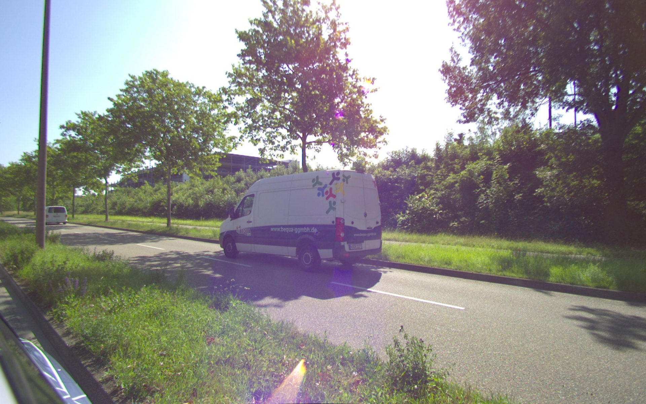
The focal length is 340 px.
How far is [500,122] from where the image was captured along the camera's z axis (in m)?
17.5

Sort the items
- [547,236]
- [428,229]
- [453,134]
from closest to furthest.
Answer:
[547,236] → [428,229] → [453,134]

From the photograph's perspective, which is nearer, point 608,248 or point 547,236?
point 608,248

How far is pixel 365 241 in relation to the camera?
24.8 feet

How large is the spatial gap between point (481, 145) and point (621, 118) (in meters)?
10.3

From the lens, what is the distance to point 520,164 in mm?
22063

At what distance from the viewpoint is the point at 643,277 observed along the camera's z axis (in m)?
6.79

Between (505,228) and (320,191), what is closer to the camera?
(320,191)

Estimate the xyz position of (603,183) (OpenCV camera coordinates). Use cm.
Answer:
(1382, -81, 1625)

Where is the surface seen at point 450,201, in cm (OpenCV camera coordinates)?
(888, 3, 2247)

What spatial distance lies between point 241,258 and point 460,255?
7088 millimetres

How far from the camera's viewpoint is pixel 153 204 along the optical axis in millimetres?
54066

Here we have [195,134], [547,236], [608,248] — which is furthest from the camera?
[195,134]

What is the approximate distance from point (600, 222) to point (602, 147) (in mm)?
3498

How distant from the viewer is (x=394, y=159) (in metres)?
30.6

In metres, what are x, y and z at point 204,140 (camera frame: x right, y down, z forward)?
(-8.75, -4.54, 25.92)

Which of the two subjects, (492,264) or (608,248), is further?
(608,248)

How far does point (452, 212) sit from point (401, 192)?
606 inches

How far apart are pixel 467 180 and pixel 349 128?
42.5 ft

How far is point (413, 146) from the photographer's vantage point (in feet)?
98.8

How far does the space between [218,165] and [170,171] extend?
3.63 meters

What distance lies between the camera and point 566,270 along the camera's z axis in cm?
748

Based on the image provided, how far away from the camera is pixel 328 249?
8.81 meters
